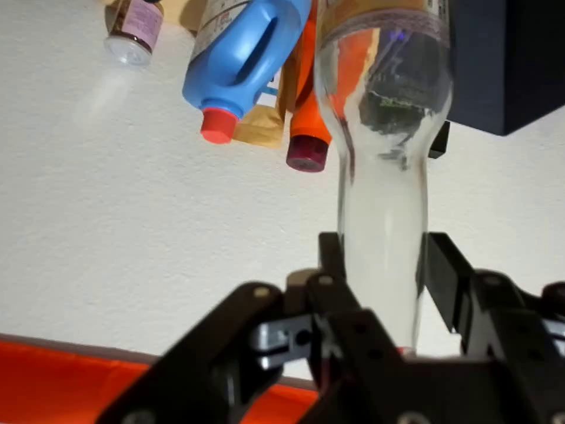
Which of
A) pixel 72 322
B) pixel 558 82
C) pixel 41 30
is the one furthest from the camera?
pixel 41 30

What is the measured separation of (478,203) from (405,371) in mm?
984

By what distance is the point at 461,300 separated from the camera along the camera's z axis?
129 mm

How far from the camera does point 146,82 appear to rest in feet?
2.936

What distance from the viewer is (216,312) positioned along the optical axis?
0.111m

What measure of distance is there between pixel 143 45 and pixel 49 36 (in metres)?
0.206

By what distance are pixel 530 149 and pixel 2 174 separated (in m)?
1.128

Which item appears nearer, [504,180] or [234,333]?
[234,333]

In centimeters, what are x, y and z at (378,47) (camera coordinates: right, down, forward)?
(3.5, -6.1, 15.8)

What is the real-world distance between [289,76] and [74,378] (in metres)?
0.670

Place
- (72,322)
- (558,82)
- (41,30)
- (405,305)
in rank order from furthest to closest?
(41,30), (72,322), (558,82), (405,305)

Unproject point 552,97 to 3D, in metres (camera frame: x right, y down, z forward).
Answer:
(0.210, -0.089, 0.326)

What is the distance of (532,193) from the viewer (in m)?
0.991

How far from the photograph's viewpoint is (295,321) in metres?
0.118

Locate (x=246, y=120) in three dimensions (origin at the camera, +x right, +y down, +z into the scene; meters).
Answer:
(-0.072, -0.184, 0.874)

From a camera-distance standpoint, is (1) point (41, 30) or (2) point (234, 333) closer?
(2) point (234, 333)

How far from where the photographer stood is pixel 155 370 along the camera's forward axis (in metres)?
0.092

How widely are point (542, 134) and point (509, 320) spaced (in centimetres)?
111.3

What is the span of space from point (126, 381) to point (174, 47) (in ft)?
2.159

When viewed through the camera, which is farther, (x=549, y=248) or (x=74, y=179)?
(x=549, y=248)

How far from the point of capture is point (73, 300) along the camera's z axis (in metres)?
0.796

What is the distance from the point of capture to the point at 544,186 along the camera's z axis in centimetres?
99.8

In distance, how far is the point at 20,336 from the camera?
773 millimetres
